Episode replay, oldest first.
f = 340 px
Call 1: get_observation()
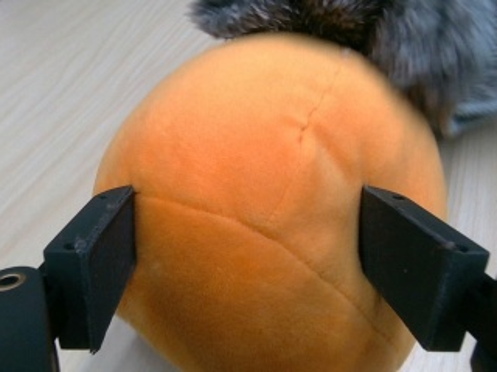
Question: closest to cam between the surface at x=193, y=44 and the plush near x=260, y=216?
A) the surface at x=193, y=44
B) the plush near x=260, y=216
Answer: B) the plush near x=260, y=216

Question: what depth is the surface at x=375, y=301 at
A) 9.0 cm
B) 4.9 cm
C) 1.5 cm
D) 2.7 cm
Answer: A) 9.0 cm

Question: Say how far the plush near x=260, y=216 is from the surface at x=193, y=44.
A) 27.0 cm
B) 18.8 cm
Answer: A) 27.0 cm

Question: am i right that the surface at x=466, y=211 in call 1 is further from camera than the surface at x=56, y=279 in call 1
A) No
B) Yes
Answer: B) Yes

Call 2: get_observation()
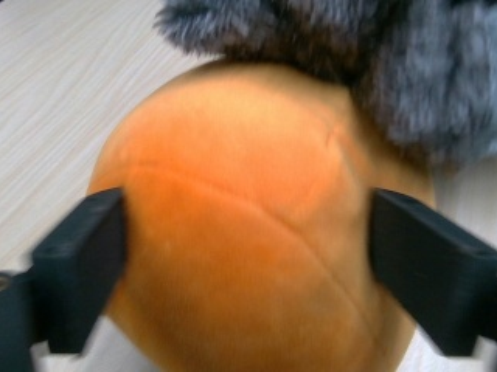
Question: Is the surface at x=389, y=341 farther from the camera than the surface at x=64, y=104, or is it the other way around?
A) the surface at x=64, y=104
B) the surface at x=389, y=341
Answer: A) the surface at x=64, y=104

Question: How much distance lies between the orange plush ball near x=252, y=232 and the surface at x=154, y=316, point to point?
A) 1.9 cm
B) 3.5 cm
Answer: B) 3.5 cm

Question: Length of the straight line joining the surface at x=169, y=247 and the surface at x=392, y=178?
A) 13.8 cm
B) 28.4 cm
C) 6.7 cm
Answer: C) 6.7 cm

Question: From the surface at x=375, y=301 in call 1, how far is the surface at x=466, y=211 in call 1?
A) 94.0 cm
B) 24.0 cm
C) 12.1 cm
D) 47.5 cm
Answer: C) 12.1 cm

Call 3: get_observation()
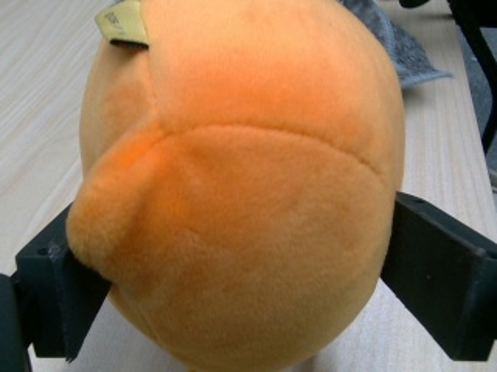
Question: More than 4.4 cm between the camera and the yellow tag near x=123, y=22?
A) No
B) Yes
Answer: B) Yes

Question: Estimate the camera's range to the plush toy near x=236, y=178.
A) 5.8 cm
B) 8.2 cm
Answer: A) 5.8 cm

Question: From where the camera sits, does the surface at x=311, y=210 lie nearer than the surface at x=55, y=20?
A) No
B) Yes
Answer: B) Yes

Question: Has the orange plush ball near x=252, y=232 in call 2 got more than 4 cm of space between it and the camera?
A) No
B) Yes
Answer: B) Yes

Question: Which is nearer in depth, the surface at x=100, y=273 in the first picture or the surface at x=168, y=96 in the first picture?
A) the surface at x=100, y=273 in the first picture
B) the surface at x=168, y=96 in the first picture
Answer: A) the surface at x=100, y=273 in the first picture

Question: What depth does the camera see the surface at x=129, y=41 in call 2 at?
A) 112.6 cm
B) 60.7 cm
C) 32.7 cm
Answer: C) 32.7 cm

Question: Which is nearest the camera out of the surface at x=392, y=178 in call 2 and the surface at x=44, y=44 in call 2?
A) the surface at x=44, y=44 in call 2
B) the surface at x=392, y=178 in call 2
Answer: B) the surface at x=392, y=178 in call 2

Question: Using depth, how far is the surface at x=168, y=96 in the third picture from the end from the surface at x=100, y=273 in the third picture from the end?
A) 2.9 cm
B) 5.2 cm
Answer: B) 5.2 cm

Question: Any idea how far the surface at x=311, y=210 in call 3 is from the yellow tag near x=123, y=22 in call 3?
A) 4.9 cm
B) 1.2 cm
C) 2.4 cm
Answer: A) 4.9 cm

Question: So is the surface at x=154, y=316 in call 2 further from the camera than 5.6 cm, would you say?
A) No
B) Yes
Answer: B) Yes

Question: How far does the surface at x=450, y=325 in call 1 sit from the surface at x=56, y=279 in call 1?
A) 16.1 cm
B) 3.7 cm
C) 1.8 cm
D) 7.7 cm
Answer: D) 7.7 cm

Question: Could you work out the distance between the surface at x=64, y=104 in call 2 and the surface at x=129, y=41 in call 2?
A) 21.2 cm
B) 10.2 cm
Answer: B) 10.2 cm

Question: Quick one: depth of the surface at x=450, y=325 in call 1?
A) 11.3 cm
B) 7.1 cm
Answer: B) 7.1 cm

